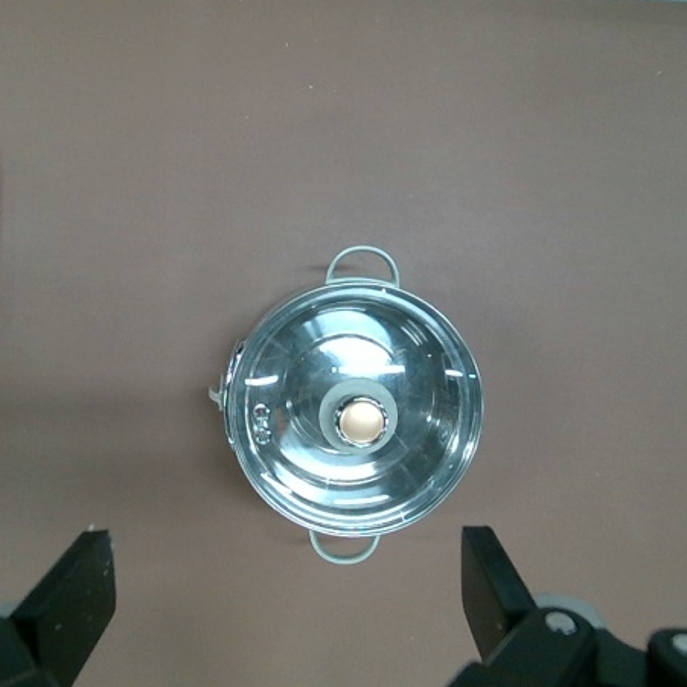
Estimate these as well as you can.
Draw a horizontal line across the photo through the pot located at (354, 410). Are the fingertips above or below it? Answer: The fingertips appear below the pot located at (354, 410) in the photo.
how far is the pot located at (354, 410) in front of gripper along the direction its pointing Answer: Approximately 33.9cm.
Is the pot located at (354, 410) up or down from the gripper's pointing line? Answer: Move the gripper down.
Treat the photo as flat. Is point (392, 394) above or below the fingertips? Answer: Point (392, 394) appears above the fingertips in the photo.
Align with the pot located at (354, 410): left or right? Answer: Right for the pot located at (354, 410).
